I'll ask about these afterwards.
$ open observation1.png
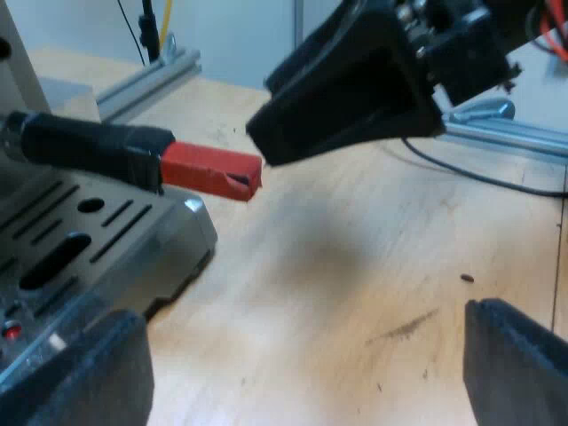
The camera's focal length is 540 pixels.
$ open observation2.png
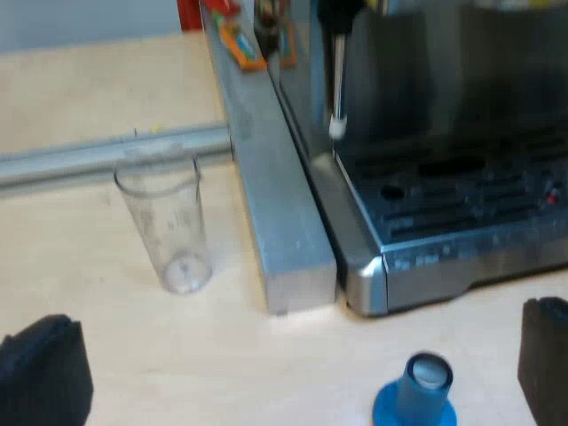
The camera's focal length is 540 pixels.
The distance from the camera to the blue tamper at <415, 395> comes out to 29.3 centimeters.
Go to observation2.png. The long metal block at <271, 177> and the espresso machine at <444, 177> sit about 13.5 centimeters from each other.
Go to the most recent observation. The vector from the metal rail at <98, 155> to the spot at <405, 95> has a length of 27.5 centimeters.
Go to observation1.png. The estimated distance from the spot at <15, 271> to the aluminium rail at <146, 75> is 38.2 centimeters.
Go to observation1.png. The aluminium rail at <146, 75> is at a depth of 65.4 centimeters.
